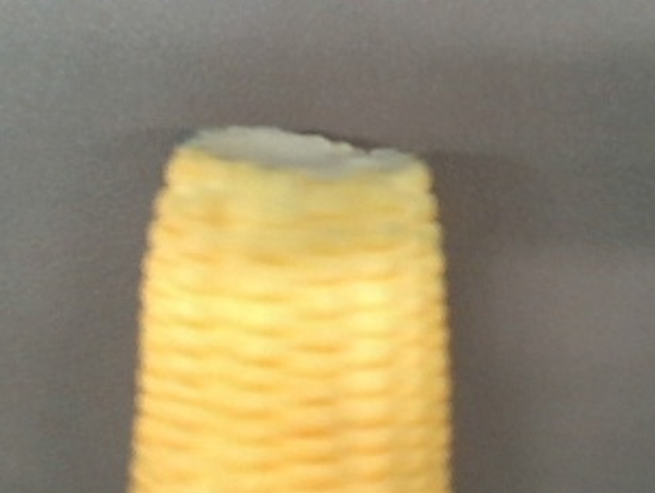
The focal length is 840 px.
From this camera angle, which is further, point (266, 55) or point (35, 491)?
point (35, 491)

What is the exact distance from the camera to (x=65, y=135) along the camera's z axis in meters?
0.14

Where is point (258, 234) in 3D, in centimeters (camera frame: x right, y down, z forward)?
(-0.9, -0.2, 11.6)

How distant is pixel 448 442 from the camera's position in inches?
5.70

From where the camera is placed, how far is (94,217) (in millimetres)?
140

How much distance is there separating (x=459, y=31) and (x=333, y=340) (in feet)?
0.16

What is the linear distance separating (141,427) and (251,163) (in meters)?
0.04

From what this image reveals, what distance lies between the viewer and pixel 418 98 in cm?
13.0

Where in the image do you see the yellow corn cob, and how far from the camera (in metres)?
(288, 476), 0.117 metres

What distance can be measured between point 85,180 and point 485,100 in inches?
2.57

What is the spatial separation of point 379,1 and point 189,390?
2.51 inches

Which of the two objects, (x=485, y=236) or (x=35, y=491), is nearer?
(x=485, y=236)

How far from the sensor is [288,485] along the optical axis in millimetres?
117

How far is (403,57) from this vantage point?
12.8 centimetres

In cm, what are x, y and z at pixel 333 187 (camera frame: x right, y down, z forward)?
(0.1, -0.8, 11.8)

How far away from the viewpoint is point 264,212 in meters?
0.12

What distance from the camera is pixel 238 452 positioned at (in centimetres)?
11.7
